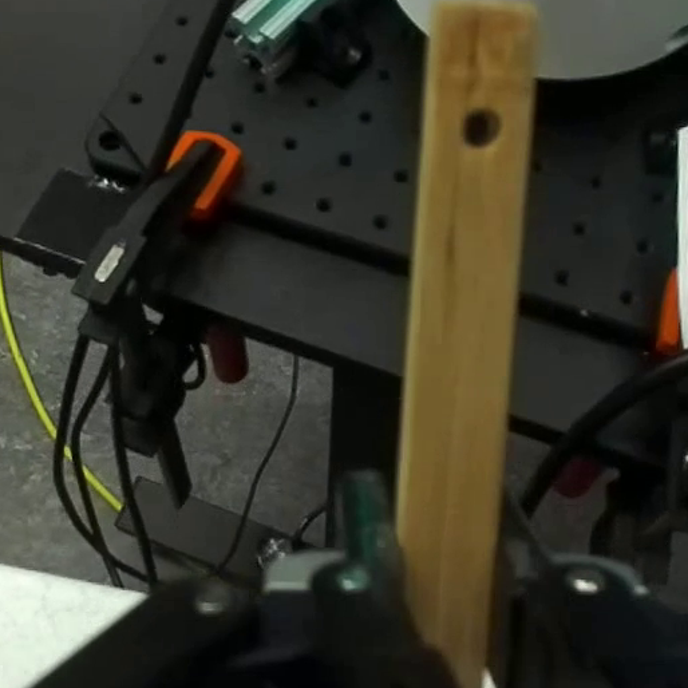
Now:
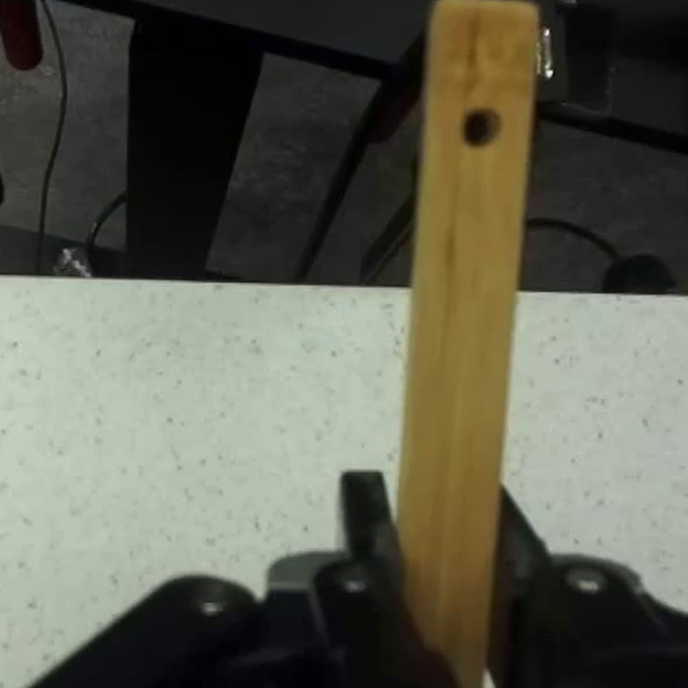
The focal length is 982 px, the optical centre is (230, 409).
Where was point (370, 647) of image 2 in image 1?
on the gripper
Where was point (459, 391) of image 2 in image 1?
moved
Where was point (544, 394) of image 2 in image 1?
out of view
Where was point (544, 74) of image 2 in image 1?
out of view
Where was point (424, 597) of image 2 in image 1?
on the gripper
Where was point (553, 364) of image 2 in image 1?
out of view
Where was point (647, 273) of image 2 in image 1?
out of view
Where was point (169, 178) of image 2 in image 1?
hidden
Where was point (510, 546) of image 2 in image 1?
on the gripper
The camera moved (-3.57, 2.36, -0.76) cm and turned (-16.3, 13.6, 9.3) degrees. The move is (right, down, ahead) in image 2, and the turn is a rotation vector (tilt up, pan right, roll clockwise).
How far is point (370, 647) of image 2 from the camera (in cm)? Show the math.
Same point in image 1: it moves with the camera, so can't triangulate
Depth by eye: about 10.5 cm
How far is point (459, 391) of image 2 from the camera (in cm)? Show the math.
Same point in image 1: it moved, so can't triangulate
Depth by eye: about 13.2 cm
